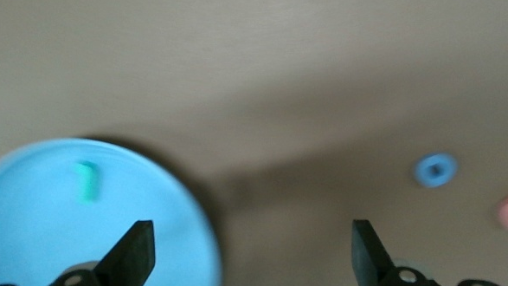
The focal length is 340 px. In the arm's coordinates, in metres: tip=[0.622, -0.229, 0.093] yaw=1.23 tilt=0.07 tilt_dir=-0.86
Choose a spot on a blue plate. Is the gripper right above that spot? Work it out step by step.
Blue plate: pixel (48, 235)
Where the gripper would land: (266, 160)
Gap right in the image ≈ -0.179 m
Gap up in the image ≈ -0.058 m
Image right, in the arm's axes = (cos(yaw), sin(yaw)) = (cos(1.23), sin(1.23)) = (0.334, 0.942)
Image up, in the arm's axes = (-sin(yaw), cos(yaw)) = (-0.942, 0.334)
Move = gap right × image right + gap up × image up = -0.179 × (0.334, 0.942) + (-0.058) × (-0.942, 0.334) = (-0.005, -0.188) m
Goal = tip + move = (0.622, -0.229) + (-0.005, -0.188) = (0.617, -0.417) m
Distance to move = √((-0.005)² + (-0.188)²) = 0.188 m
Lined up (within 0.02 m)? 0.188 ≥ 0.02, so no
